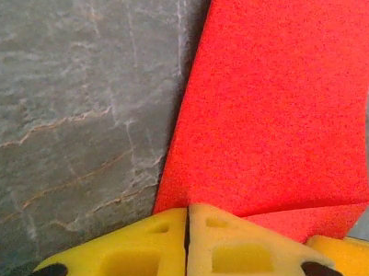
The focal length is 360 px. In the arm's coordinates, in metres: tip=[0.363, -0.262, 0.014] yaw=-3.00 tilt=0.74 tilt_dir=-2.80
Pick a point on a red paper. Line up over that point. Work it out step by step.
Red paper: at (290, 52)
Going straight down, the gripper lands at: (187, 221)
Gap right in the image: about 0.037 m
Gap up in the image: about 0.039 m
Image right, in the arm's axes = (cos(yaw), sin(yaw)) = (cos(-3.00), sin(-3.00)) = (-0.990, -0.141)
Image up, in the arm's axes = (-sin(yaw), cos(yaw)) = (0.141, -0.990)
Move = gap right * image right + gap up * image up = 0.037 * (-0.990, -0.141) + 0.039 * (0.141, -0.990) = (-0.031, -0.044) m
Goal = tip + move = (0.363, -0.262) + (-0.031, -0.044) = (0.332, -0.306) m
Distance to move = sqrt((-0.031)^2 + (-0.044)^2) = 0.054 m
Lined up before the move (within 0.02 m)? 0.054 >= 0.02, so no
